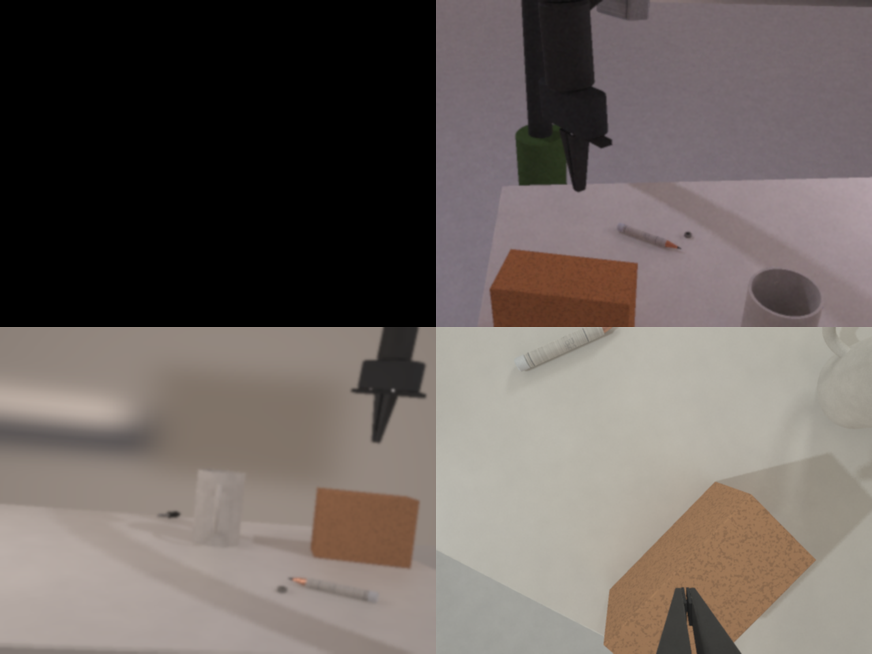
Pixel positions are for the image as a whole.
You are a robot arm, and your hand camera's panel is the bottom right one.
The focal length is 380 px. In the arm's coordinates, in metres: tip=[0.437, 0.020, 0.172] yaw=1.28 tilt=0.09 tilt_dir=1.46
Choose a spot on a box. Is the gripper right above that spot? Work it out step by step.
Box: at (711, 561)
Where the gripper would land: (654, 522)
Gap right in the image ≈ 0.029 m
Gap up in the image ≈ -0.007 m
Image right, in the arm's axes = (cos(yaw), sin(yaw)) = (cos(1.28), sin(1.28)) = (0.287, 0.958)
Image up, in the arm's axes = (-sin(yaw), cos(yaw)) = (-0.958, 0.287)
Move = gap right · image right + gap up · image up = 0.029 · (0.287, 0.958) + (-0.007) · (-0.958, 0.287) = (0.015, 0.026) m
New position = tip + move = (0.437, 0.020) + (0.015, 0.026) = (0.452, 0.046) m
Distance to move = √(0.015² + 0.026²) = 0.030 m
Lined up (within 0.02 m)? 0.030 ≥ 0.02, so no
